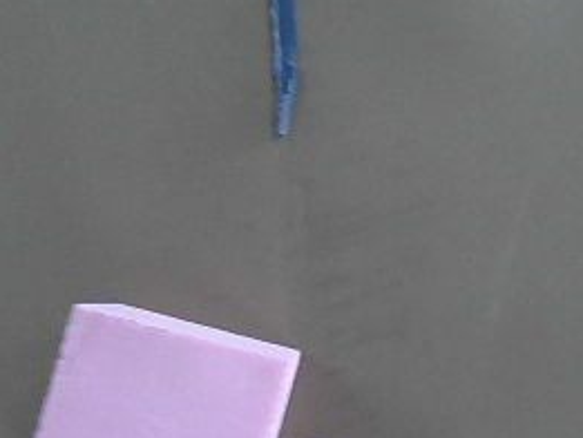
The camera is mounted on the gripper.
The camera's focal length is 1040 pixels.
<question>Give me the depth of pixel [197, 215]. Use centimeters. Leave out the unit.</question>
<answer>35.2</answer>
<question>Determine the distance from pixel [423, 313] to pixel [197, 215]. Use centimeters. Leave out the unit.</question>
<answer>8.2</answer>
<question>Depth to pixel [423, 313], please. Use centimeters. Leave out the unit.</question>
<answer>34.6</answer>
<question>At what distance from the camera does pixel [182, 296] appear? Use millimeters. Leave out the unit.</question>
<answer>350</answer>
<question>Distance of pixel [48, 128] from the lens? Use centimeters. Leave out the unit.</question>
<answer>35.7</answer>
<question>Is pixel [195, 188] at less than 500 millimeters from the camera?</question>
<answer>Yes</answer>
